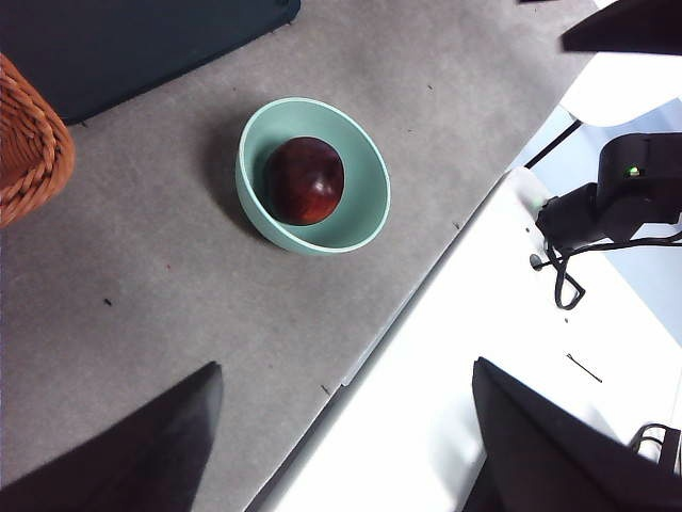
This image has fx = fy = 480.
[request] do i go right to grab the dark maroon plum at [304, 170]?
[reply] No.
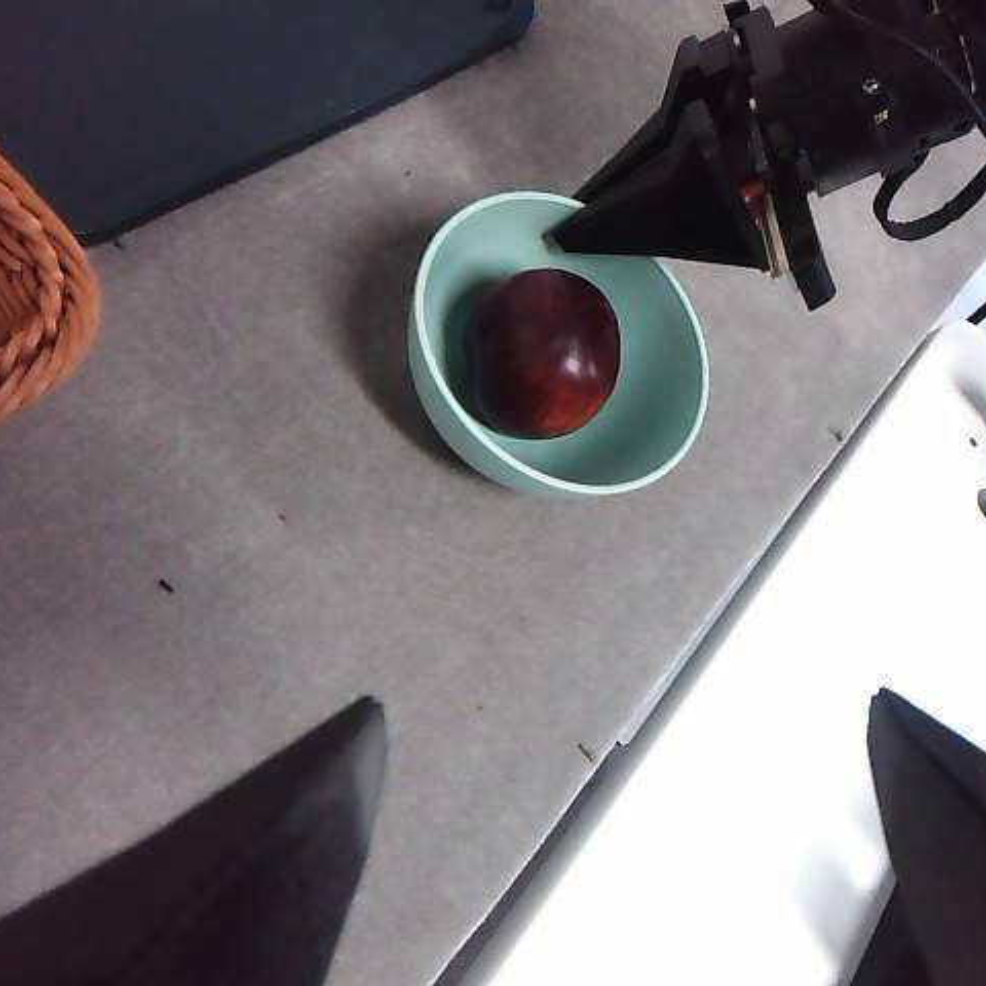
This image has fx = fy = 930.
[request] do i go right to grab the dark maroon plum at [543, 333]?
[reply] No.
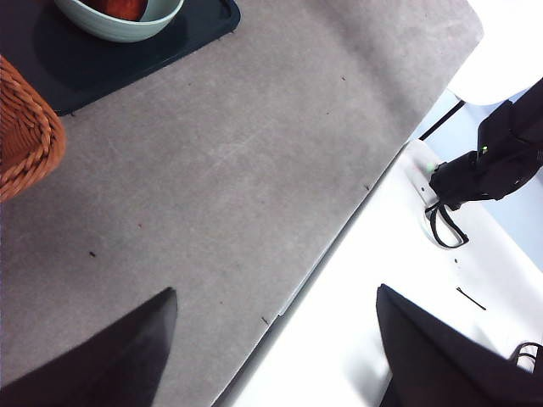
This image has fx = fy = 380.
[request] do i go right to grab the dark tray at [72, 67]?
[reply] No.
